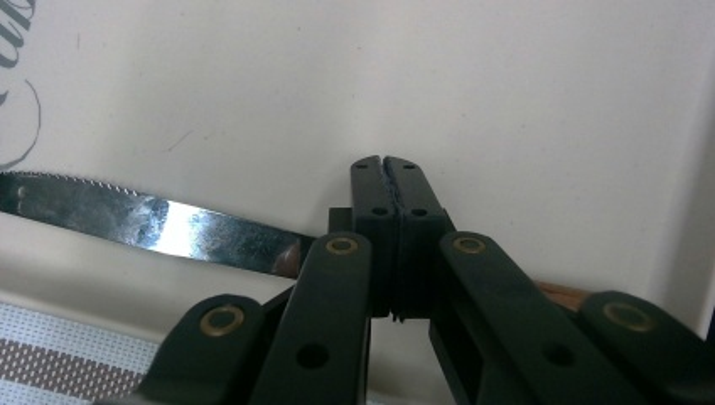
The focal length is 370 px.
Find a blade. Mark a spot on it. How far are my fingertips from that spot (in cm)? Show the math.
Where the fingertips would meet: at (390, 209), depth: about 11.2 cm
Blade: at (127, 216), depth: about 10.4 cm
Forward = object depth - fingertip depth = 10.4 - 11.2 = -0.8 cm
Right of the fingertips: about -7.6 cm
Down from the fingertips: about 0.2 cm
Distance = sqrt(forward^2 + right^2 + down^2) = sqrt((-0.8)^2 + (-7.6)^2 + 0.2^2) = 7.6 cm
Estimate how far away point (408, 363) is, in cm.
10.8
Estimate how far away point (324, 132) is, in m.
0.109
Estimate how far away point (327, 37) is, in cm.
10.9
